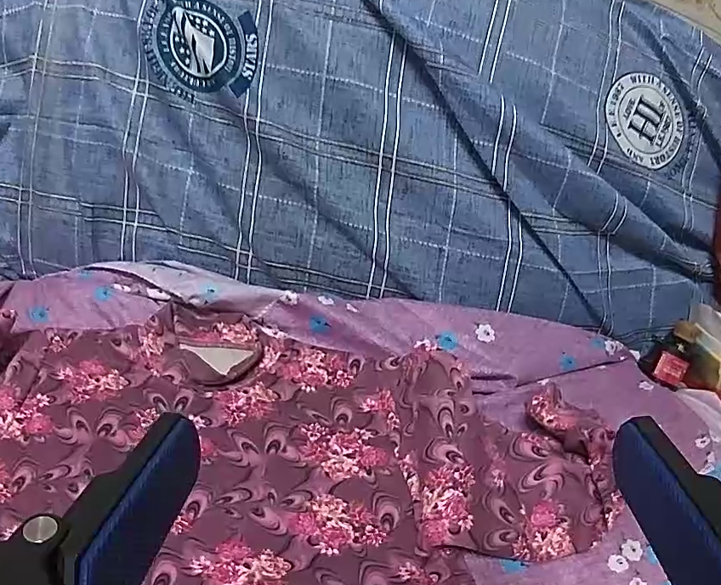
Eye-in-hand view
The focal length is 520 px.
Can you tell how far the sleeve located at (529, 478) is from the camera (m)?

It's 0.408 m away.

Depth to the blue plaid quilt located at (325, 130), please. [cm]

It's 54.3 cm away.

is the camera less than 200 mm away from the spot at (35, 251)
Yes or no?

No.

